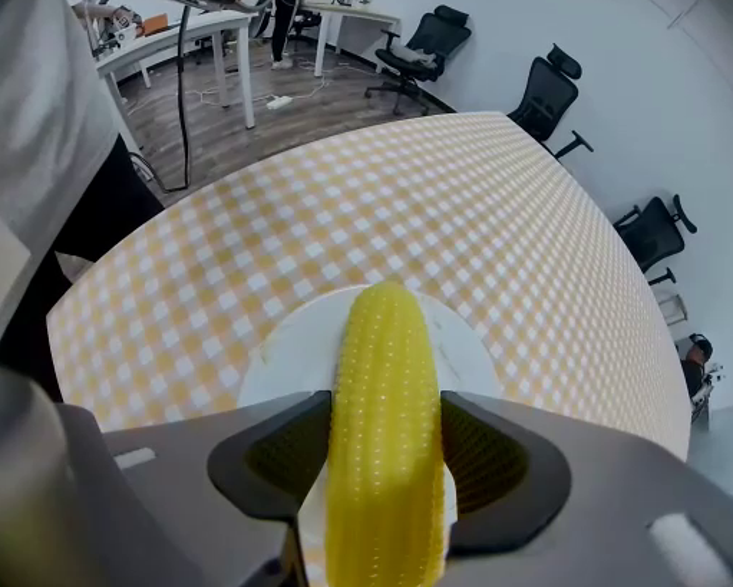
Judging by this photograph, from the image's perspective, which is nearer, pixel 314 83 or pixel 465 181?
pixel 465 181

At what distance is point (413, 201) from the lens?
18.2 cm

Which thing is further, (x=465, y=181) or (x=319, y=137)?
(x=319, y=137)

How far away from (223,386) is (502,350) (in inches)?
7.62

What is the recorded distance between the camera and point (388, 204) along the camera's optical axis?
174 mm

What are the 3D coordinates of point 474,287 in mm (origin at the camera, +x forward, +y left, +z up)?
(163, -87, 4)

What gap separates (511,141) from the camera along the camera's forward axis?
28.6cm

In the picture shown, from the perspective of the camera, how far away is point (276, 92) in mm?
1303

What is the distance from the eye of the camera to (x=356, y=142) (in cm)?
19.5

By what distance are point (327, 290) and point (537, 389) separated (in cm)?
18.7

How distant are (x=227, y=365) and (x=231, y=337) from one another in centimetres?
1.6

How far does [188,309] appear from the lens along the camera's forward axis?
120 mm

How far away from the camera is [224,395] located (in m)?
0.11

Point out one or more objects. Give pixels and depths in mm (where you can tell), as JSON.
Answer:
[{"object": "yellow corn cob", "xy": [388, 340], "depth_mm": 99}, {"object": "round white plate", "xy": [289, 340]}]

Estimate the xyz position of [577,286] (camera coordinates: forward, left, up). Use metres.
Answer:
(0.194, -0.254, 0.005)

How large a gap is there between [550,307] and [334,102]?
6.507ft

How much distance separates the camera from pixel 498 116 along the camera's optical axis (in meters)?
0.33

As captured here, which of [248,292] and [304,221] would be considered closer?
[248,292]
